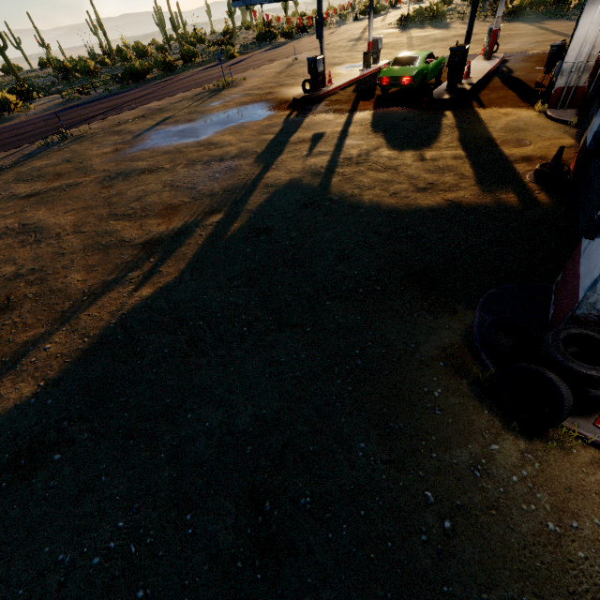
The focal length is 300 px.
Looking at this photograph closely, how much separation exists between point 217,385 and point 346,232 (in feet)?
13.9

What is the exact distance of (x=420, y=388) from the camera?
3895 millimetres

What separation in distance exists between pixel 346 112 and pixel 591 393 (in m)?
14.3

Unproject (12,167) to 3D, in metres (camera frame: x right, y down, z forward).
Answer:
(-12.68, -5.86, 13.24)

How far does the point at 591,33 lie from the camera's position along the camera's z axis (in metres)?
8.84

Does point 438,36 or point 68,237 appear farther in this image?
point 438,36

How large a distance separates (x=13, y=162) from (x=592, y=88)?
22.0m

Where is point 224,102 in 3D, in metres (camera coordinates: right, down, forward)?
(-4.54, -11.88, 18.06)

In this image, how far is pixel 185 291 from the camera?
5953mm

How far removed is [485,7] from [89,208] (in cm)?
6106

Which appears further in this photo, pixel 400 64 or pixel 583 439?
pixel 400 64

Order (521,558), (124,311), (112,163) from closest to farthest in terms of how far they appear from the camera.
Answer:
(521,558) → (124,311) → (112,163)

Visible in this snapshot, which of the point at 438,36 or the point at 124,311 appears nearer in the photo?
the point at 124,311

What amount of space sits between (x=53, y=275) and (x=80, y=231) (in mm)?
1954

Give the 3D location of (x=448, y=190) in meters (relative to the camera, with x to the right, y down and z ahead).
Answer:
(3.67, -2.70, 7.41)

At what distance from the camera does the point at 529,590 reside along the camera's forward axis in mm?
2533

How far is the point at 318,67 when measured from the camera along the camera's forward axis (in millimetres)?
16078

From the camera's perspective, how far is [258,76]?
2317cm

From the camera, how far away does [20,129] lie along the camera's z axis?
1875cm

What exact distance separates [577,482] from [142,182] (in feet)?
41.2

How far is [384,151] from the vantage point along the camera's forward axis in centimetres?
983

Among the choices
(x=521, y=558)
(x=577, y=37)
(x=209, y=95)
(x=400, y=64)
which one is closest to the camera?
(x=521, y=558)

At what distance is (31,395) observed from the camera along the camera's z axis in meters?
4.67
